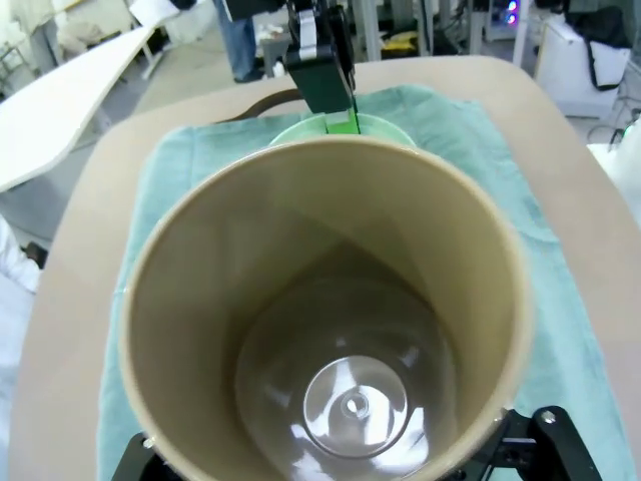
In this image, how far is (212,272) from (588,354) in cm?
24.4

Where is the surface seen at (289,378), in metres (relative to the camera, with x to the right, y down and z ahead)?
(-0.017, 0.056, 0.164)

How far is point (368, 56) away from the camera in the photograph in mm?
1578

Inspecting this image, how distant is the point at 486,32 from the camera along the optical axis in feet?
6.633

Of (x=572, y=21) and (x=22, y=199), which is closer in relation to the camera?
(x=572, y=21)

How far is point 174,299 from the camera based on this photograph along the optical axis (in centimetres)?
11.4

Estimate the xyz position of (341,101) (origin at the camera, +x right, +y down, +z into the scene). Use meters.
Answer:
(0.009, -0.102, 0.218)

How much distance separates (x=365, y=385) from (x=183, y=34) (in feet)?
10.903

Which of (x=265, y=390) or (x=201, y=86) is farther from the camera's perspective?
(x=201, y=86)

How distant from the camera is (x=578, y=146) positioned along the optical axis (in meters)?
0.305

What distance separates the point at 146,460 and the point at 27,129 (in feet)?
2.606

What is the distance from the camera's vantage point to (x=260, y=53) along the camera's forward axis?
2021 millimetres

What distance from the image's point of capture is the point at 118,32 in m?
2.290

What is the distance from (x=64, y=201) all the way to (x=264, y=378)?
2.105m

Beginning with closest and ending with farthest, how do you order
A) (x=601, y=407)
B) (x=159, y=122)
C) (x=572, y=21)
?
(x=601, y=407), (x=159, y=122), (x=572, y=21)

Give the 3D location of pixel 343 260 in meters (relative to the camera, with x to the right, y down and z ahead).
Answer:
(0.007, 0.000, 0.160)

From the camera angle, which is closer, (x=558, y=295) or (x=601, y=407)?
(x=601, y=407)

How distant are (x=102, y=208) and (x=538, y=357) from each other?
418mm

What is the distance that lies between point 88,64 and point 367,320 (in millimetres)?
948

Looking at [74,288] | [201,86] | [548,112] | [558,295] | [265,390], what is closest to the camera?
[265,390]

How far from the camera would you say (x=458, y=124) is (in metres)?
0.325

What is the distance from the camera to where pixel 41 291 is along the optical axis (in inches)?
11.32

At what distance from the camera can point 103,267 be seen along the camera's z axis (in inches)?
11.52
